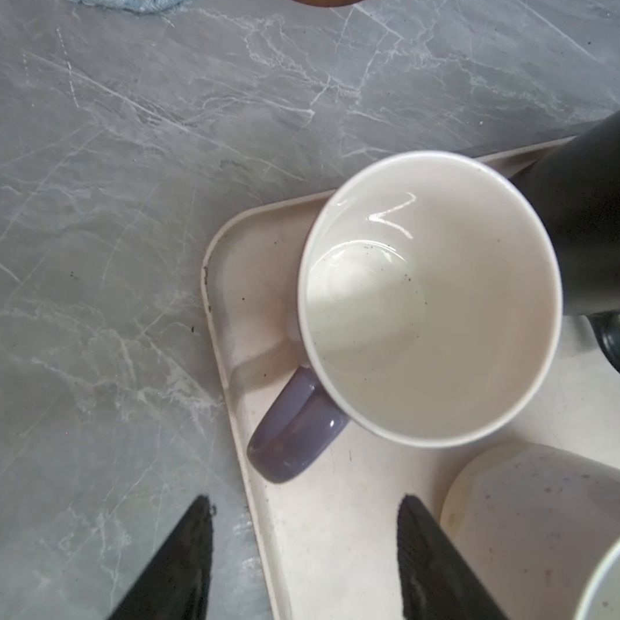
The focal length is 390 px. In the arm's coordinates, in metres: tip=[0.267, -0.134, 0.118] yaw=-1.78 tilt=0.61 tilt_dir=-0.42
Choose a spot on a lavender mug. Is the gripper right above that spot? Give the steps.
Lavender mug: pixel (427, 299)
Spot straight below the gripper: (295, 476)
Offset right in the image ≈ 0.078 m
Offset up in the image ≈ 0.062 m
Image right, in the arm's axes = (cos(yaw), sin(yaw)) = (cos(-1.78), sin(-1.78)) = (-0.208, -0.978)
Image up, in the arm's axes = (-sin(yaw), cos(yaw)) = (0.978, -0.208)
Move = offset right * image right + offset up * image up = 0.078 * (-0.208, -0.978) + 0.062 * (0.978, -0.208) = (0.044, -0.089) m
Goal = tip + move = (0.267, -0.134) + (0.044, -0.089) = (0.311, -0.223) m
Distance to move = sqrt(0.044^2 + (-0.089)^2) = 0.099 m
Lined up (within 0.02 m)? 0.099 >= 0.02, so no
